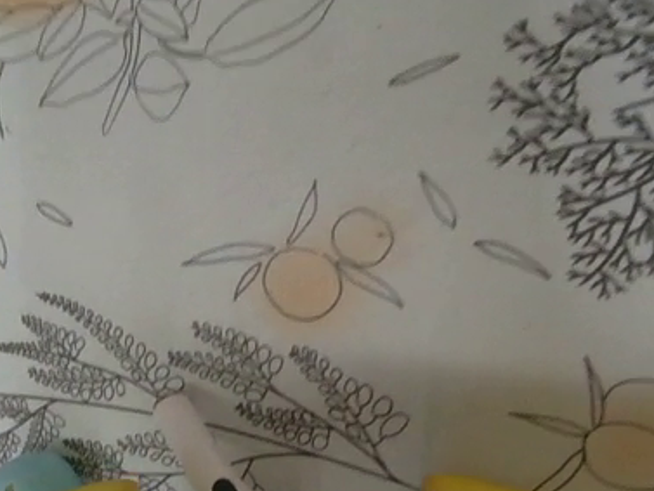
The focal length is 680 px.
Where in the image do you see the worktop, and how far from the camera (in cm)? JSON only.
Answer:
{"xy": [408, 98], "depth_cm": 9.0}

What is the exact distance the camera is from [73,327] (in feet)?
0.356

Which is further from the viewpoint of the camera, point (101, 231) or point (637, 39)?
point (101, 231)

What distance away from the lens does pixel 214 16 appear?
9.6 cm

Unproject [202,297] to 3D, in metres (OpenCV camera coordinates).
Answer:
(-0.019, 0.008, 0.102)

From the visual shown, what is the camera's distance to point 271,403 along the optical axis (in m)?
0.101

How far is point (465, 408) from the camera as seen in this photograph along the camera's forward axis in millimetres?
93

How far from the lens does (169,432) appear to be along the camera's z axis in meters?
0.105

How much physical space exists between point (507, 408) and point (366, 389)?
0.062 ft

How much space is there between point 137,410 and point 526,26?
8.0 cm

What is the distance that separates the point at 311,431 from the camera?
100 millimetres

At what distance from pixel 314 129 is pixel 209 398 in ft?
0.144

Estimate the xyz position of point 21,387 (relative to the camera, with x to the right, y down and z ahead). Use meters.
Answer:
(-0.053, 0.025, 0.113)

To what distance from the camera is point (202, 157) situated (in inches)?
3.90

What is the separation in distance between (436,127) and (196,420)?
57 millimetres

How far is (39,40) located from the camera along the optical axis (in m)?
0.104
